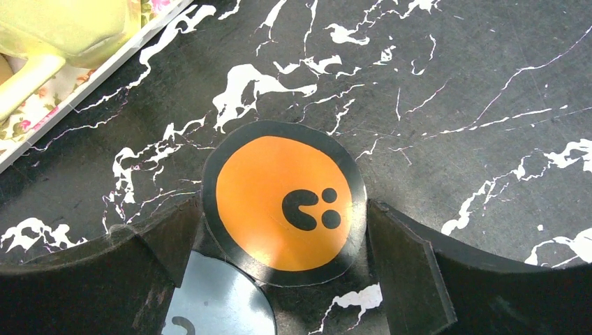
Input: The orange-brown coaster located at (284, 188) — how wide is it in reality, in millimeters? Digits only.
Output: 86
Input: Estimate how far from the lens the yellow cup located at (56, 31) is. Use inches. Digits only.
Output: 5.1
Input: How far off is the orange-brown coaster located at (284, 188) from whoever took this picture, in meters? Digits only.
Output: 0.157
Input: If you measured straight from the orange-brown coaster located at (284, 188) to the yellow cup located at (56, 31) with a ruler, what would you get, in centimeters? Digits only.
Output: 12.2
